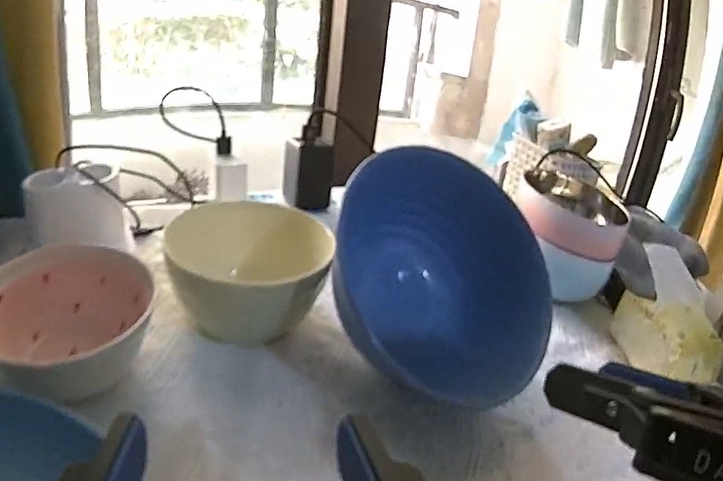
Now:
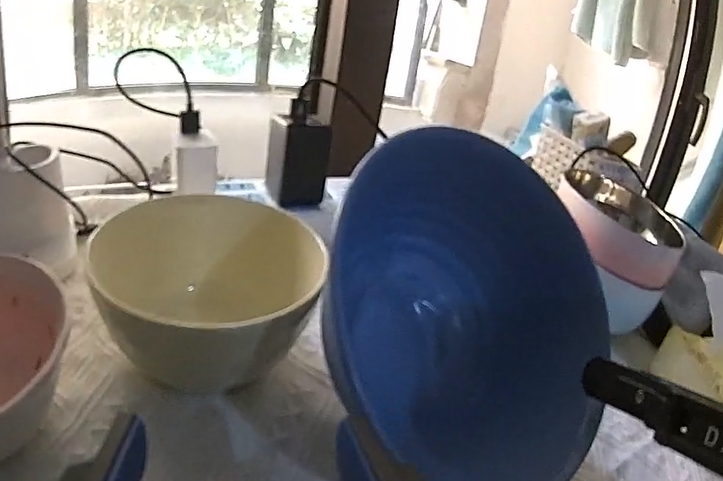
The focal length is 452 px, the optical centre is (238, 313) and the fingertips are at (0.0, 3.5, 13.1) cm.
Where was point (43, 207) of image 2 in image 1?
[108, 213]
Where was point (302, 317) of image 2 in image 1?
[318, 281]
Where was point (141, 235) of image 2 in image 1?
[195, 232]
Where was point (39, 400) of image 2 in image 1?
[126, 351]
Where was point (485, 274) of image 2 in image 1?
[452, 250]
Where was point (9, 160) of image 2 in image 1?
[78, 175]
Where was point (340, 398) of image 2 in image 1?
[350, 344]
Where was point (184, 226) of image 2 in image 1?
[226, 225]
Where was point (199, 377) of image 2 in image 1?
[245, 331]
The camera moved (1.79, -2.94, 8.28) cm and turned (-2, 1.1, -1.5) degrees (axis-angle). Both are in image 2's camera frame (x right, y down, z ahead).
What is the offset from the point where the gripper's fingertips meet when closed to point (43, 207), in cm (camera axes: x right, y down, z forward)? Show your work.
Match in image 1: (108, 213)
Lens distortion: too large to triangulate
Depth: about 28.9 cm
Right of the camera: about -13.6 cm
Down from the camera: about -7.4 cm
Offset = (right, down, depth) - fingertips = (-13.6, -7.4, 28.9) - (0.0, 3.5, 13.1) = (-13.6, -10.9, 15.8) cm
If I closed now, would that point be between the fingertips? no
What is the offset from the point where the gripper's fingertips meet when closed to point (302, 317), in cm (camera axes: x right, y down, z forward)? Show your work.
Match in image 1: (318, 281)
Lens distortion: small
Corrected for the turn = (318, 281) rotated by (2, -1.1, 1.5) degrees = (310, 267)
Parallax in y = 267 - 317 = -50 px
Pixels from centre = 267 - 313 = -46 px
Depth = (focal length * move down - pixels from centre * move ahead) / parallax = (452 * (-2.94) - (-46) * 8.28) / (-50) = (-1328.88 - (-380.88)) / (-50) = -948 / (-50) = 19.0 cm
Right of the camera = (x - centre x) * depth / focal length = (302 - 238) * 19.0 / 452 = 2.7 cm
Down from the camera = (y - centre y) * depth / focal length = (317 - 313) * 19.0 / 452 = 0.2 cm
Offset = (right, down, depth) - fingertips = (2.7, 0.2, 19.0) - (0.0, 3.5, 13.1) = (2.7, -3.3, 5.9) cm
If I closed now, would that point be between the fingertips? no
